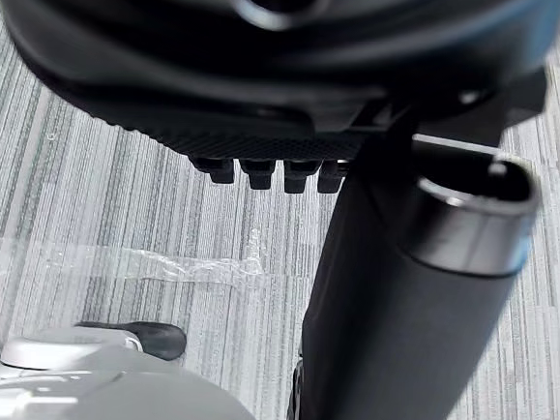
Of the two, the point at (394, 21) and the point at (154, 343), which one is farther back?
A: the point at (154, 343) B: the point at (394, 21)
A: the point at (154, 343)
For the log: distance between the point at (394, 21) and the point at (263, 393)?
A: 0.665 m B: 0.336 m C: 1.316 m
A: 0.665 m
How far does the point at (44, 111) lie from the point of view of this shot?
A: 0.587 m B: 0.273 m
A: 0.587 m
does the camera sit more than 1 m from the point at (148, 268)
A: Yes B: No
B: No
What's the camera's distance to the point at (263, 393)?
A: 1.069 m B: 0.568 m
B: 0.568 m
